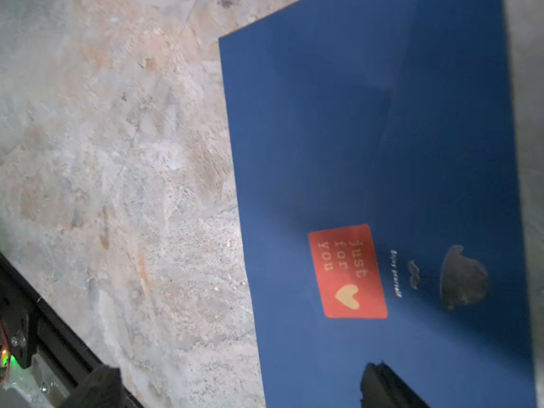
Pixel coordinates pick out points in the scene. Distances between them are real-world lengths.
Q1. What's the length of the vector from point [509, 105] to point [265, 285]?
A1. 116mm

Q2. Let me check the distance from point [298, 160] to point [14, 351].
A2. 350mm

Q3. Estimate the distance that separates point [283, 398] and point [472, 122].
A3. 144mm

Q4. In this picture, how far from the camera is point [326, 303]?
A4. 150mm

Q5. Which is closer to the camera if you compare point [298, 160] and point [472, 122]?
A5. Point [472, 122]

